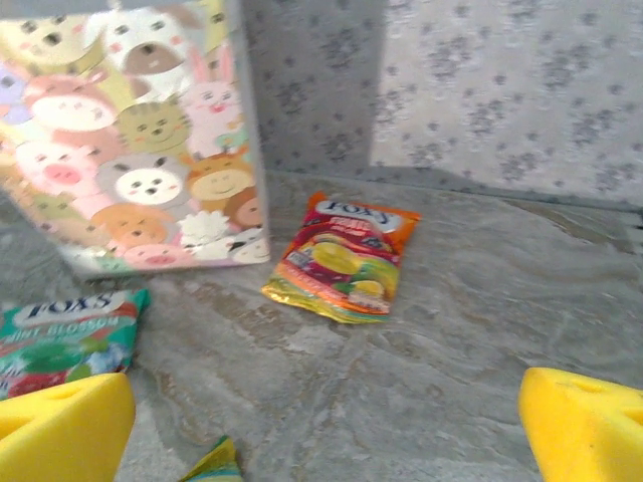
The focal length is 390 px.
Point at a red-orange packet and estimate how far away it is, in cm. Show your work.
Pixel: (338, 270)
Opposite edges: (293, 239), (398, 274)
Span in the image = √((398 - 293)² + (274 - 239)²) = 111 px
True span ≈ 11.8 cm
Depth = focal length × true span / span in the image = 390 × 11.8 / 111 = 41.5 cm
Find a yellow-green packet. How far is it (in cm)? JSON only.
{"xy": [217, 467], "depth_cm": 29.1}
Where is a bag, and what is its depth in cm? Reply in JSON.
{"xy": [131, 160], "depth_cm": 30.2}
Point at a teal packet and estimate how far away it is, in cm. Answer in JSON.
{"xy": [58, 341], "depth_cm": 34.6}
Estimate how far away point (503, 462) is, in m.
0.314
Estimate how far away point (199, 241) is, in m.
0.387
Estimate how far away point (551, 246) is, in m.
0.454
